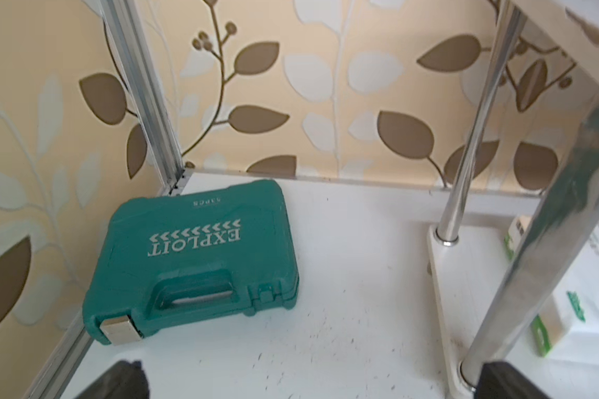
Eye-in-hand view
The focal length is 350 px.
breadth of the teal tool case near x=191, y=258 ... 23.9 cm
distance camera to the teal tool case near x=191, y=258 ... 43.4 cm
